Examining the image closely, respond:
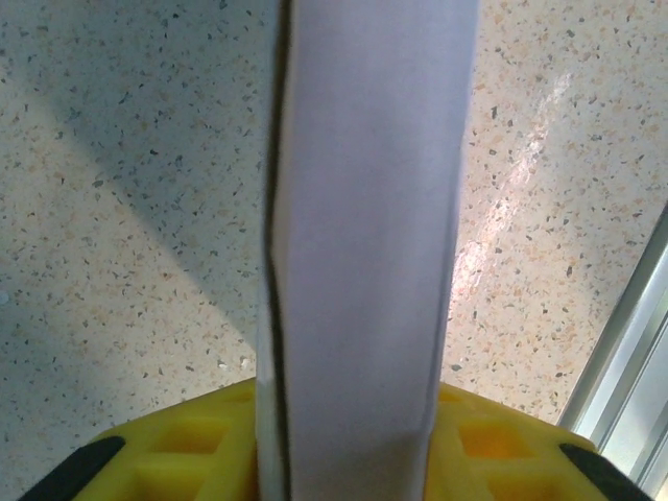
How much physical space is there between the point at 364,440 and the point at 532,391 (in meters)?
0.179

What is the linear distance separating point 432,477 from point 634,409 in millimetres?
214

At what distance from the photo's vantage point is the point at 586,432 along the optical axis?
0.692 feet

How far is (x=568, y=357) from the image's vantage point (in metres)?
0.205

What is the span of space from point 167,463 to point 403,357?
0.124ft

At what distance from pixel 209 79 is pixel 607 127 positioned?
18.6cm

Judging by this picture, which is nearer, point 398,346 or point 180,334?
point 398,346

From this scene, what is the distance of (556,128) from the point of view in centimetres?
18.9

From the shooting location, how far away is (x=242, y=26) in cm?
17.8

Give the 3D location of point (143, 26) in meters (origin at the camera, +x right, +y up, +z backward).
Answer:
(-0.083, 0.098, -0.176)

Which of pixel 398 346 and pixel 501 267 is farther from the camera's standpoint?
pixel 501 267

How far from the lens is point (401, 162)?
5.6cm

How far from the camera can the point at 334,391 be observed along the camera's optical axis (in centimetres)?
6.1

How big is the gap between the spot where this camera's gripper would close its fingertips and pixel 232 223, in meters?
0.118

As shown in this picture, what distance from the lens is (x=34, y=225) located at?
0.611ft

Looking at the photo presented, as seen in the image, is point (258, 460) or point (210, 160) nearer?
point (258, 460)

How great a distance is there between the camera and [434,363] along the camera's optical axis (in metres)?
0.063

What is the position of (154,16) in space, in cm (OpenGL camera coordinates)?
(-7.8, 10.2, -17.6)

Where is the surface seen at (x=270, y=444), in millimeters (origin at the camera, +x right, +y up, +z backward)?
(-10, -30, -63)

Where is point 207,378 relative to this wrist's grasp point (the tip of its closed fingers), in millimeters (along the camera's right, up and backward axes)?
(-64, -29, -107)

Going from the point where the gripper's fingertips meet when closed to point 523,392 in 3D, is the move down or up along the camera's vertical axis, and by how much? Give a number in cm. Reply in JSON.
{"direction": "down", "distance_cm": 3.9}

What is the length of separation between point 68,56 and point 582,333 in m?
0.275

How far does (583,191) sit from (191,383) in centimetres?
21.2

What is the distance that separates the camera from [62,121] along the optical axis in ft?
0.591

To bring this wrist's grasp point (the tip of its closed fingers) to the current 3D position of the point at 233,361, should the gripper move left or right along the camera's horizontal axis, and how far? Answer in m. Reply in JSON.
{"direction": "left", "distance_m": 0.051}
